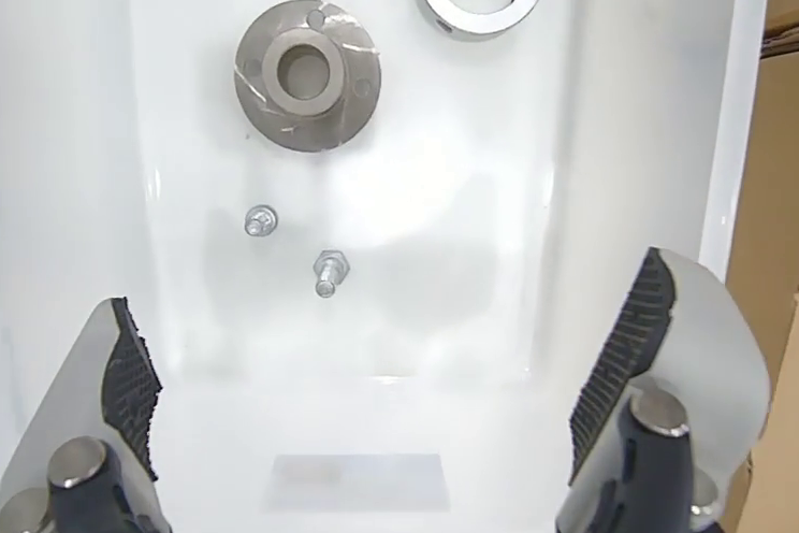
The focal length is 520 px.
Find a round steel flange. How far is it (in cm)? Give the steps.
Position in the image: (307, 69)
Edge pixels: (254, 21), (361, 128)
Apparent size = sqrt((361 - 254)**2 + (128 - 21)**2) = 151 px
Physical size ~ 5.5 cm
Distance from the camera = focal length * physical size / apparent size = 520 * 5.5 / 151 = 18.9 cm
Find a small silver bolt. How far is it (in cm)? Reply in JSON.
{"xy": [331, 267], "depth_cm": 21.9}
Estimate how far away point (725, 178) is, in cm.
12.8
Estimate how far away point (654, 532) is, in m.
0.07
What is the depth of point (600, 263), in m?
0.23
